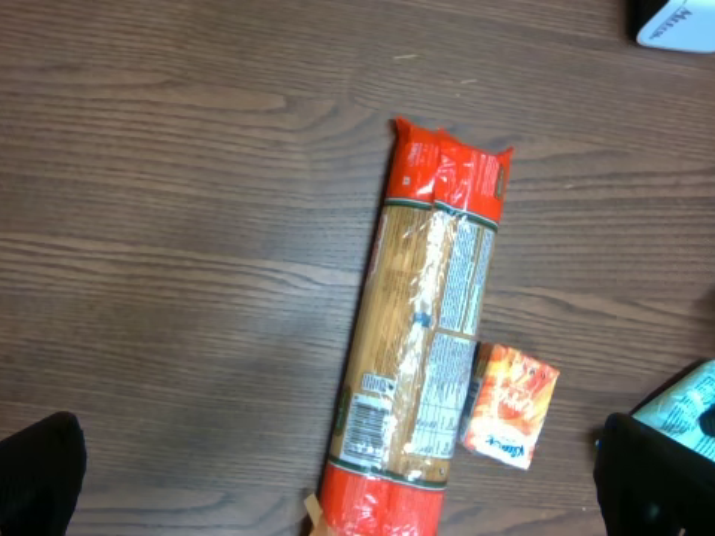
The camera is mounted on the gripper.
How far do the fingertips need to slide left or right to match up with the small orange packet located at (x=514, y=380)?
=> Roughly 0.12 meters to the right for the small orange packet located at (x=514, y=380).
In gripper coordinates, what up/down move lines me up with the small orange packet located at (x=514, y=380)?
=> The up/down offset of the small orange packet located at (x=514, y=380) from the tool axis, in the tool frame, is 0.14 meters down.
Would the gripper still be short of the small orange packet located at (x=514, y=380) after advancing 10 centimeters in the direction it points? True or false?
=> true
